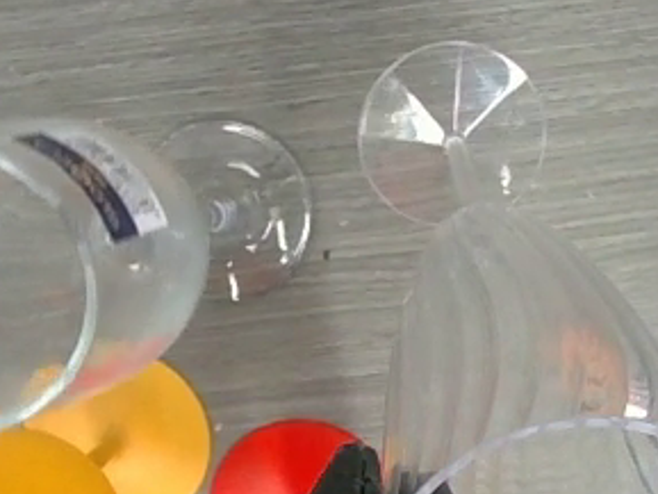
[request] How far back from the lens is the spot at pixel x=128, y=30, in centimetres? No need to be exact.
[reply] Approximately 38 centimetres.
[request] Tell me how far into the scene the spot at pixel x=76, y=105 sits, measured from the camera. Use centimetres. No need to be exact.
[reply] Approximately 38 centimetres.
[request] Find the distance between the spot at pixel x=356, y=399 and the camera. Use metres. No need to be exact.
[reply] Approximately 0.38 metres.
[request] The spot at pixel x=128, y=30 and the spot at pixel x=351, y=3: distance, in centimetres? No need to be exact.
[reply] Approximately 8 centimetres.
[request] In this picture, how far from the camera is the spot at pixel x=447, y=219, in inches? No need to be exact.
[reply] Approximately 14 inches.
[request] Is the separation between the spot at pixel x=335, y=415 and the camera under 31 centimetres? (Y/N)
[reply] N.
